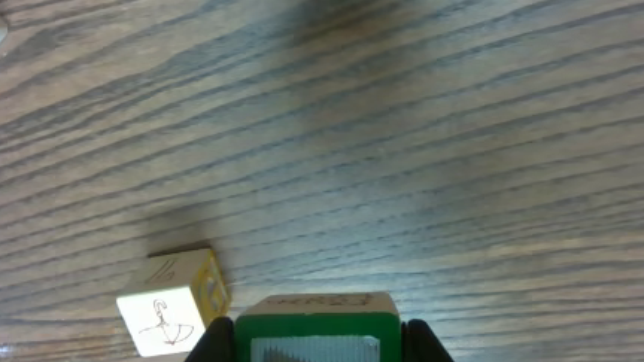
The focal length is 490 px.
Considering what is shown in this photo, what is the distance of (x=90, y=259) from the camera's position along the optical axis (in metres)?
0.22

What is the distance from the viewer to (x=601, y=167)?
17.9 cm

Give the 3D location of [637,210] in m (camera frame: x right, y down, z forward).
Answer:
(0.124, 0.012, 0.185)

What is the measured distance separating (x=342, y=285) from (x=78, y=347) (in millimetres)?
134

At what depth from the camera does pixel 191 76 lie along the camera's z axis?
179 mm

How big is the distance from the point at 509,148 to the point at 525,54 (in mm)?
35

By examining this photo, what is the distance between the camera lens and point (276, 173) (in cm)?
19.2

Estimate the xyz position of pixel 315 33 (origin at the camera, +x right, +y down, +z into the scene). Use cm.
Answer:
(-0.2, -5.2, 16.9)

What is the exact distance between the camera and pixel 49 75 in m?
0.18

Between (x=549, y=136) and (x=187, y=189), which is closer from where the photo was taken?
(x=549, y=136)

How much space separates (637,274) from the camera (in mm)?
196

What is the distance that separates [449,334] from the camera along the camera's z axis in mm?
216

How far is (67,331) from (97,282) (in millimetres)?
35

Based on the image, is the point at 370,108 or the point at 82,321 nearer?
the point at 370,108

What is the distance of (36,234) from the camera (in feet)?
0.70

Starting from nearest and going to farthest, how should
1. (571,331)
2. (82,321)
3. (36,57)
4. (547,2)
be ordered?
1. (547,2)
2. (36,57)
3. (571,331)
4. (82,321)

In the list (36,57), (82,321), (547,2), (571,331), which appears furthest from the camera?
(82,321)

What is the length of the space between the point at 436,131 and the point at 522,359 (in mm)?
117

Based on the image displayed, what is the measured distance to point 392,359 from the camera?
81mm

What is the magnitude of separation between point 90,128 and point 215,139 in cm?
5.0

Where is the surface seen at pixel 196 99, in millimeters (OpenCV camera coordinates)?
(-47, -31, 183)
